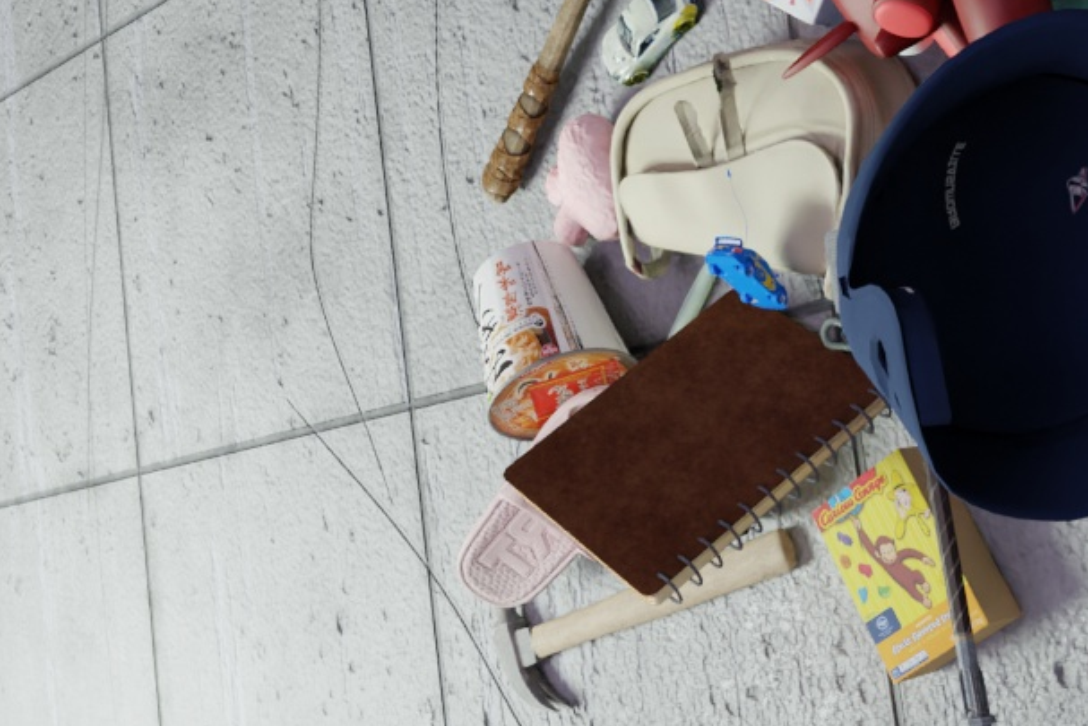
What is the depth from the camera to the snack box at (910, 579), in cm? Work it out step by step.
Opposite edges: (854, 478), (949, 663)
Actual size across the line of sight ~ 13.7 cm
Size in the image = sqrt((949 - 854)**2 + (663 - 478)**2) = 208 px
Focal length ~ 1640 px
Distance = focal length * actual size / size in the image = 1640 * 13.7 / 208 = 108.0 cm
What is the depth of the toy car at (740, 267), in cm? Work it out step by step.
Opposite edges: (714, 238), (785, 309)
Actual size across the line of sight ~ 6.9 cm
Size in the image = sqrt((785 - 714)**2 + (309 - 238)**2) = 100 px
Distance = focal length * actual size / size in the image = 1640 * 6.9 / 100 = 113.2 cm
